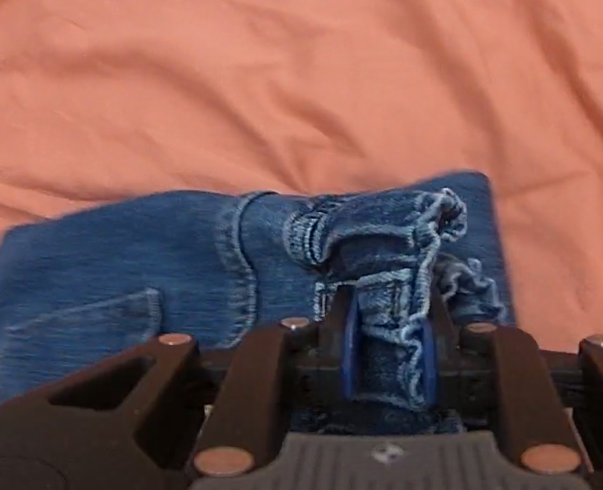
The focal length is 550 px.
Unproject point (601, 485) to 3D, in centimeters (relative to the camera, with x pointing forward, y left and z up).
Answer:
(5.1, -3.1, -2.8)

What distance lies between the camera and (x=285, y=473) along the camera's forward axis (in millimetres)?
59

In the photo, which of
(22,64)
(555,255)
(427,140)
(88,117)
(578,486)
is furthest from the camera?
(22,64)

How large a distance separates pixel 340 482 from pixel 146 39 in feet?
1.183

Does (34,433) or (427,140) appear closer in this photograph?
(34,433)

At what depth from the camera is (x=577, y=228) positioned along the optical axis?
195 millimetres

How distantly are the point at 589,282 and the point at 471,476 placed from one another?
158 millimetres

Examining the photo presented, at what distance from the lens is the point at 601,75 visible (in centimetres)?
20.3

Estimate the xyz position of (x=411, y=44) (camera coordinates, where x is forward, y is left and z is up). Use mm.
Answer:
(258, -53, 99)

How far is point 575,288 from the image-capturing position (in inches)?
7.41

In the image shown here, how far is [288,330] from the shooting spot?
9.9cm

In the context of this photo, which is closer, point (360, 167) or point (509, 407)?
point (509, 407)

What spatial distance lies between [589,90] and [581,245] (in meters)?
0.068

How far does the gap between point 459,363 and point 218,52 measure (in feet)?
0.897

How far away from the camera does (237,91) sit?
29.8 centimetres

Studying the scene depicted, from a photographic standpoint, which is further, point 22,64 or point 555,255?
point 22,64

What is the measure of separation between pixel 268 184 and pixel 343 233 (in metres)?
0.135

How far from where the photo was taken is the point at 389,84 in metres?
0.258

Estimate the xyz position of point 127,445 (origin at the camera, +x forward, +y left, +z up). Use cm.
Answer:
(6.3, 2.2, -2.5)

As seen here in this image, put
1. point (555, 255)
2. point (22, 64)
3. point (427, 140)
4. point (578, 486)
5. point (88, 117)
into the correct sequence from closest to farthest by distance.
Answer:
1. point (578, 486)
2. point (555, 255)
3. point (427, 140)
4. point (88, 117)
5. point (22, 64)

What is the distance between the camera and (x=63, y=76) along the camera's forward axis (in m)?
0.393

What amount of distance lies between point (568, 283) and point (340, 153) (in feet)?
0.394

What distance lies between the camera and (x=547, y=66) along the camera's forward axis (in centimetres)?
22.0
